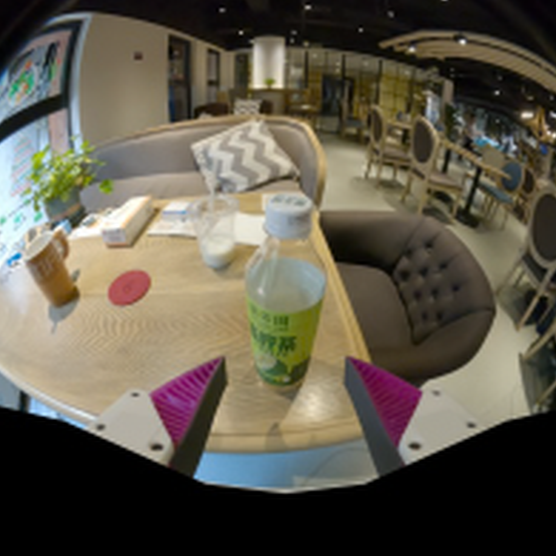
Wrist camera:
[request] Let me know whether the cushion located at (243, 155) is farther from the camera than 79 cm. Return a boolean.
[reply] True
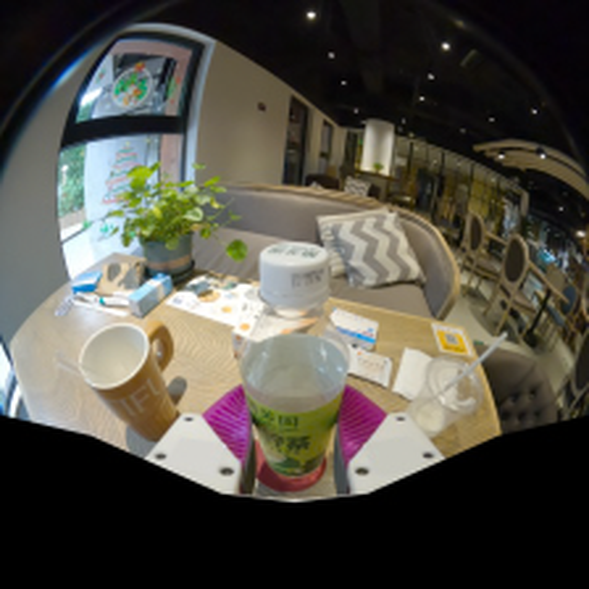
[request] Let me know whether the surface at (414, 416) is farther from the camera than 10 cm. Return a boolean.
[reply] True
